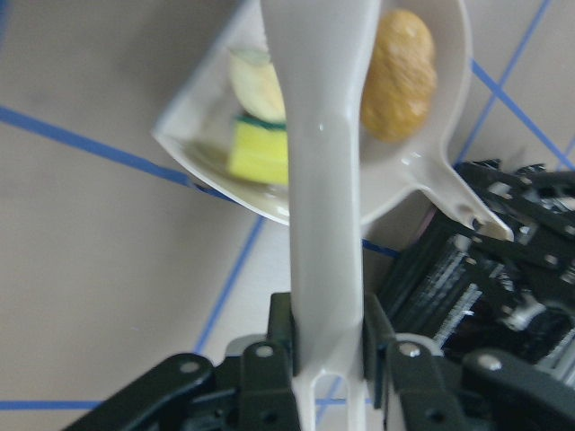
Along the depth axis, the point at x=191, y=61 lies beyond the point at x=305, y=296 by 18 centimeters.
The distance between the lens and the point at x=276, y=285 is 46 centimeters.
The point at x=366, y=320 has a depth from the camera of 13 centimeters.
